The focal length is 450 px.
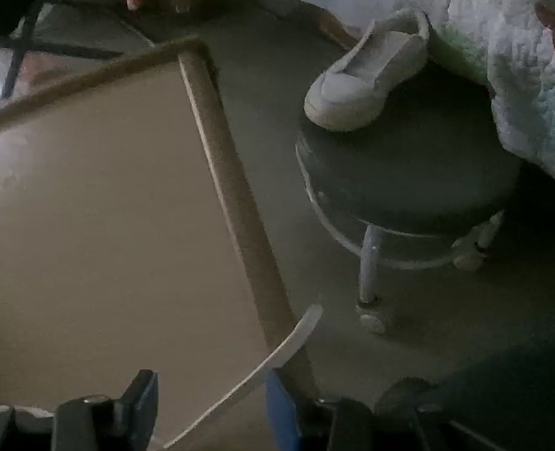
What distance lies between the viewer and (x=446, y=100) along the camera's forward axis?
1.914 feet

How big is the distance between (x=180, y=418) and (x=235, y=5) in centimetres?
130.0

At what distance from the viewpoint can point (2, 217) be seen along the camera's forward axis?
250mm

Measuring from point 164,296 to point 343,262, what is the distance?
1.879ft

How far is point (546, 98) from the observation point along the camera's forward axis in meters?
0.461

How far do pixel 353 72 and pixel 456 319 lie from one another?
0.422 meters

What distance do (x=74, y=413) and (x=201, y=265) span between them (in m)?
0.142

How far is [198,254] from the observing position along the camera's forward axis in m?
0.225

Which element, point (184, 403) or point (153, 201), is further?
point (153, 201)

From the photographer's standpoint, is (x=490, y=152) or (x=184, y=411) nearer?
(x=184, y=411)

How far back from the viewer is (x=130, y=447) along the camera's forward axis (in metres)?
0.084

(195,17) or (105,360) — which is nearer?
(105,360)

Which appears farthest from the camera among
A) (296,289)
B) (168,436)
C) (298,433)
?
(296,289)

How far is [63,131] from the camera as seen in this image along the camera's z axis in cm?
29.0

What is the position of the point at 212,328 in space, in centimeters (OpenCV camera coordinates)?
(-2.9, 4.7, 20.1)

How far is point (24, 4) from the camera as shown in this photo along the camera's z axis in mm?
725

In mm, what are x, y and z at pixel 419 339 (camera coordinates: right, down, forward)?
(230, 176, 683)

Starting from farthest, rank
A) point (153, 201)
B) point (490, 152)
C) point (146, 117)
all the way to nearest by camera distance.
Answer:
point (490, 152)
point (146, 117)
point (153, 201)

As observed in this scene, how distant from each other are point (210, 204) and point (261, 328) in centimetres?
7.7

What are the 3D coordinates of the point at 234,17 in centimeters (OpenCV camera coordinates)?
(-10.7, -60.8, 122.1)

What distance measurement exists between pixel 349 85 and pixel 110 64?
0.315 metres

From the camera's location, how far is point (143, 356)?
194 mm

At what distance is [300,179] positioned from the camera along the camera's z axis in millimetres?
851
